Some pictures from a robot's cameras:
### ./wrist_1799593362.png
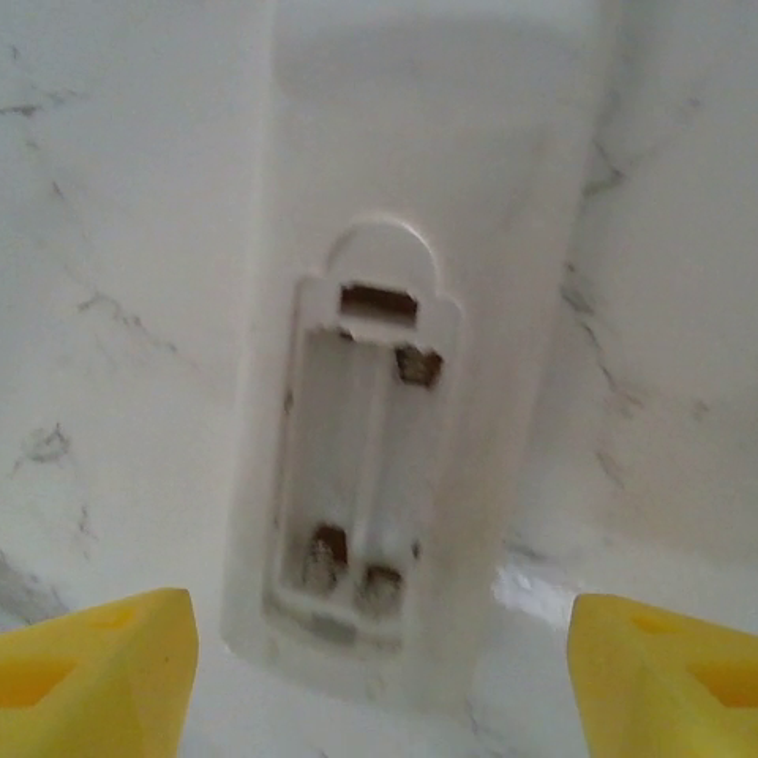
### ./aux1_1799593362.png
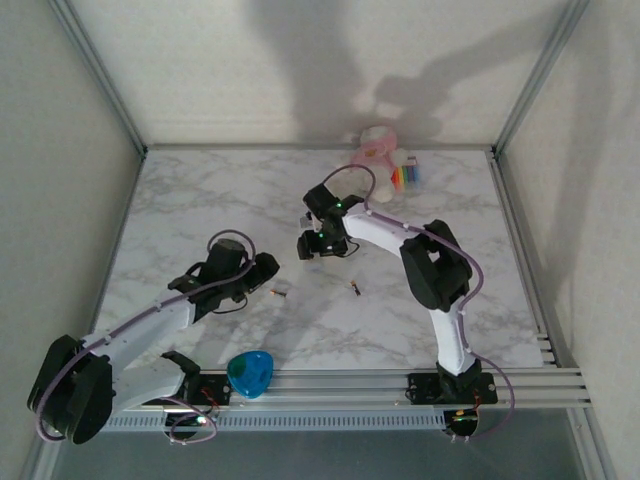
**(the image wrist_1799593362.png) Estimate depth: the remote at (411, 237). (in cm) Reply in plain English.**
It's 8.5 cm away.

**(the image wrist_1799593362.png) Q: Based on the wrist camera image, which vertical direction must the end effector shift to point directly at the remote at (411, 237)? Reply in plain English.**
Up, in the image.

